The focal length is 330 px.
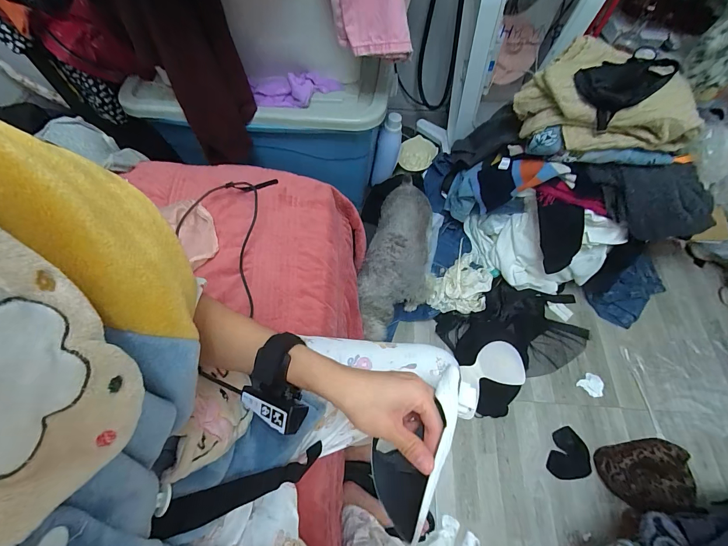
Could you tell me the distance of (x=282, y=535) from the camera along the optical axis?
401 millimetres

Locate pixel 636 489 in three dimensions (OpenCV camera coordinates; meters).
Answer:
(0.671, 0.532, 0.809)

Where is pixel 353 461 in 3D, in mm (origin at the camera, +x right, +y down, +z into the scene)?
(-25, 468, 818)

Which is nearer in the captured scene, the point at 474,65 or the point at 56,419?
the point at 56,419

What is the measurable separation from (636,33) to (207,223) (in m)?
1.173

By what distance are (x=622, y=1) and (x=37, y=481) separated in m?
1.391

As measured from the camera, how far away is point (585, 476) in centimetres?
85.1

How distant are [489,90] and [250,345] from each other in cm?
105.4

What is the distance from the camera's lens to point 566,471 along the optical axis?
0.859m

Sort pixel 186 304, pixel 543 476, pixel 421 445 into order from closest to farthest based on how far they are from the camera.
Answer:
1. pixel 186 304
2. pixel 421 445
3. pixel 543 476

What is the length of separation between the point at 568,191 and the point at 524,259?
25.5 centimetres

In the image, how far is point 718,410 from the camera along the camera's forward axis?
918 millimetres

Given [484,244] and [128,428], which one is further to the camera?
[484,244]

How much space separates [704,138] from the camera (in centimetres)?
95.8

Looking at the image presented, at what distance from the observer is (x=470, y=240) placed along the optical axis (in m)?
1.102

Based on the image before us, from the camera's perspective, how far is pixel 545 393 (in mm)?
950

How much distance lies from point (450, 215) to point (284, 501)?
946mm

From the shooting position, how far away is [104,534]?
19.3 cm

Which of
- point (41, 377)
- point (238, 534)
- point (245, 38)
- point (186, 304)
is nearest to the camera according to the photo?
point (41, 377)

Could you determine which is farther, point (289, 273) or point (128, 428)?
point (289, 273)

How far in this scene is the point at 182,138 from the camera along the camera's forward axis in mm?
942

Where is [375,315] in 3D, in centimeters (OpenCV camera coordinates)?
(3.1, 11.1, 86.1)

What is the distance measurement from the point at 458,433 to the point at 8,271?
98.7 centimetres
